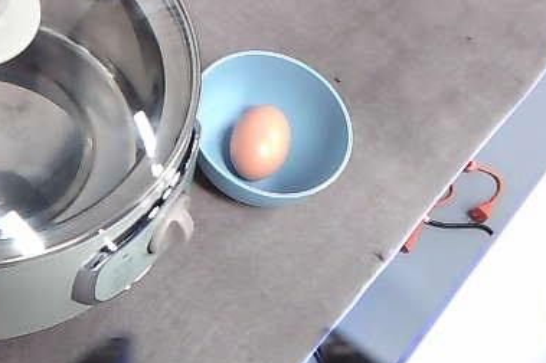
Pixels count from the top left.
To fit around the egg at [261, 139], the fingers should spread 4.4 cm.
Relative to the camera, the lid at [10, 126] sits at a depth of 43.0 cm.
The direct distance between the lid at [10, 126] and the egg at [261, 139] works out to 17.1 cm.
